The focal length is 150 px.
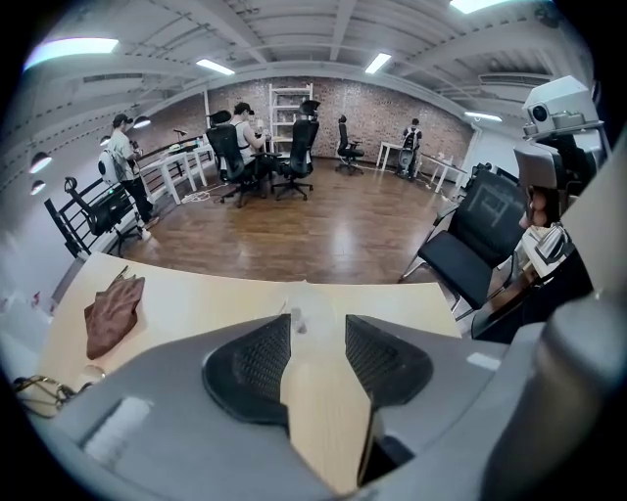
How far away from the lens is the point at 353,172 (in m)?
3.23

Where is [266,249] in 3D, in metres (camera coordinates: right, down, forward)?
(-0.442, 0.013, 1.299)

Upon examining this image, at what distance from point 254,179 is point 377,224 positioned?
6.080 feet

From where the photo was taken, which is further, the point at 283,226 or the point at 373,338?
the point at 283,226

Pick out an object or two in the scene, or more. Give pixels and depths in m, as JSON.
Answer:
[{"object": "table", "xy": [197, 297], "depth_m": 0.180}]

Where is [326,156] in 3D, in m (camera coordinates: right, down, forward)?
(0.328, -2.764, 4.035)

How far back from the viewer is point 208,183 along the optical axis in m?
2.42

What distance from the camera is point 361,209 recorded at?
6.361 feet

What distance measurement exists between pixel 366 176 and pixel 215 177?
3.36 metres

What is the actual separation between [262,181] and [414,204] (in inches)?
109.05

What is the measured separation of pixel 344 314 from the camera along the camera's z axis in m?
0.18

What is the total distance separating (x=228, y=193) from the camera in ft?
6.50

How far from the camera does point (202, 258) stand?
1.16 metres

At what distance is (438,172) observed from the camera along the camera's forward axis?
11.754 ft

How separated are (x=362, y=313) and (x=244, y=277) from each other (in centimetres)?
107.9

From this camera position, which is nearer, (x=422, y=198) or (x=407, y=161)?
(x=422, y=198)

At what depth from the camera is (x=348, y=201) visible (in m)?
2.10

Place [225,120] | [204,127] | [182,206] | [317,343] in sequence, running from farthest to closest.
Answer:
[204,127]
[182,206]
[225,120]
[317,343]
